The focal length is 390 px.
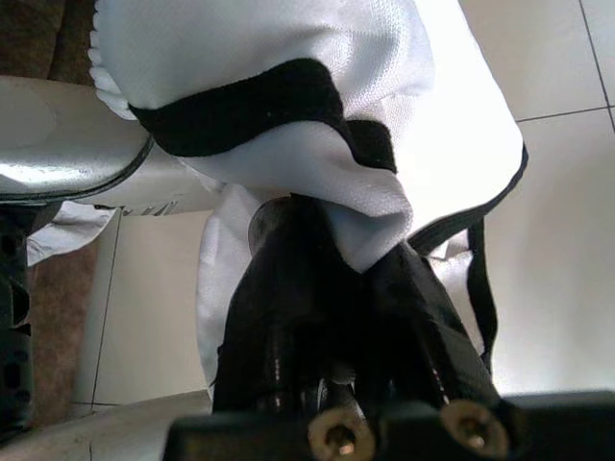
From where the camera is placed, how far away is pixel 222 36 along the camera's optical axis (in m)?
0.060

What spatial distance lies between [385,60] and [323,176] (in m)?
0.026

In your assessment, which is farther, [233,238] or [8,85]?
[8,85]

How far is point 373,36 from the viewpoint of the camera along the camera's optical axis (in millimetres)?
66

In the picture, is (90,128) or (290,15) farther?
(90,128)

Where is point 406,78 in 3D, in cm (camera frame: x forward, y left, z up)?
(7.6, -2.0, 2.9)

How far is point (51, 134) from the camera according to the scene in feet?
0.781

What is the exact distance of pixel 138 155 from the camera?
0.258 m

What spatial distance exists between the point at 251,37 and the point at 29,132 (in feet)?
0.776

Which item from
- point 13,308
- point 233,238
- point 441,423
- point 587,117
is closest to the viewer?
point 441,423

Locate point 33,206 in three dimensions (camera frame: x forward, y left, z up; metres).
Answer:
(0.258, 0.183, 0.012)

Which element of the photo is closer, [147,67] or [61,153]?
[147,67]

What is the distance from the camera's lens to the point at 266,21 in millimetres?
60

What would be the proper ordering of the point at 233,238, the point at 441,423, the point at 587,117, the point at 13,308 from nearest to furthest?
the point at 441,423, the point at 233,238, the point at 13,308, the point at 587,117

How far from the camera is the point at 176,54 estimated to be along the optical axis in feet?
0.203

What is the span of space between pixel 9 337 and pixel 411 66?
10.25 inches

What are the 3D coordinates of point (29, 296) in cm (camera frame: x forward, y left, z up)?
(24.2, 17.4, -4.5)

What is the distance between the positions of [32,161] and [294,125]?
0.238 m

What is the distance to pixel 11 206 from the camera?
0.249 meters

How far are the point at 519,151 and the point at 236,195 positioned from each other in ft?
0.307

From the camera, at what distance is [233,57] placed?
0.062 m

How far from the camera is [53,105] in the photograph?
0.244m

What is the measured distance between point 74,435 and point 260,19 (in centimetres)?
23.7
